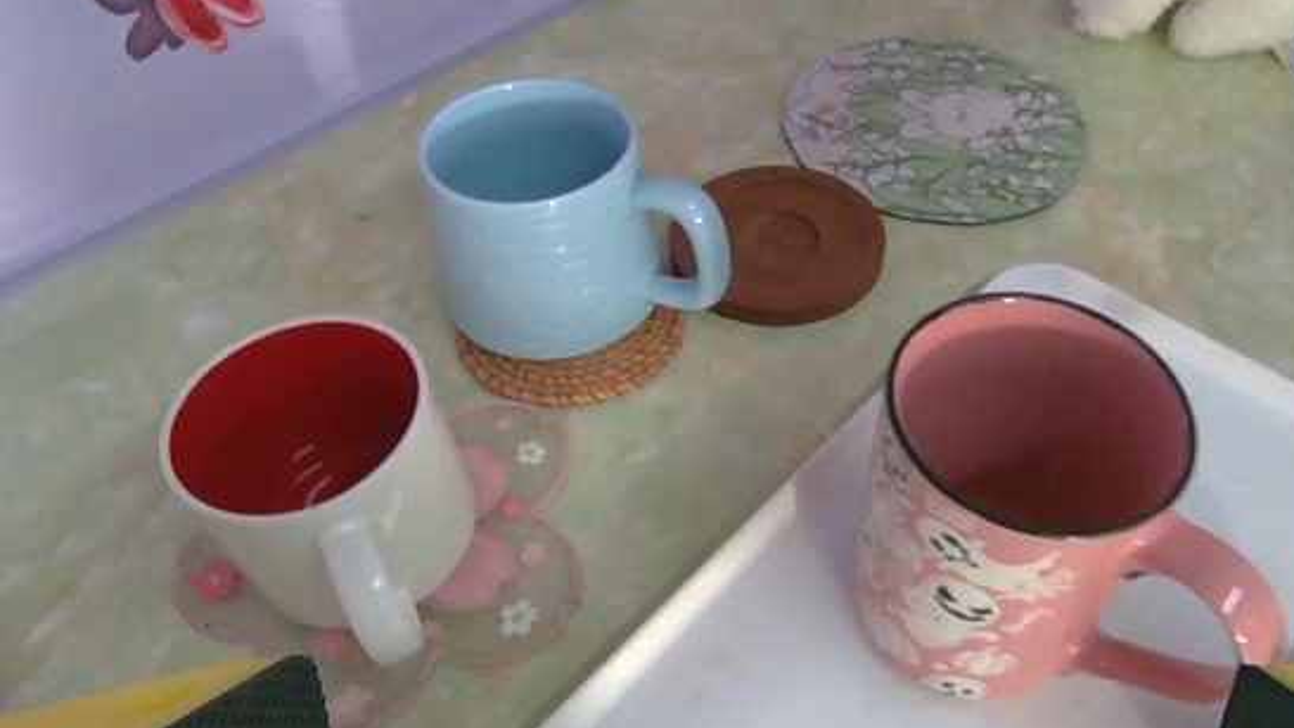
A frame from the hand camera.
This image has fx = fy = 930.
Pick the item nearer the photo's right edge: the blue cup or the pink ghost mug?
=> the pink ghost mug
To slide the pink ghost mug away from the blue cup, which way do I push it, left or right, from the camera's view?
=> right
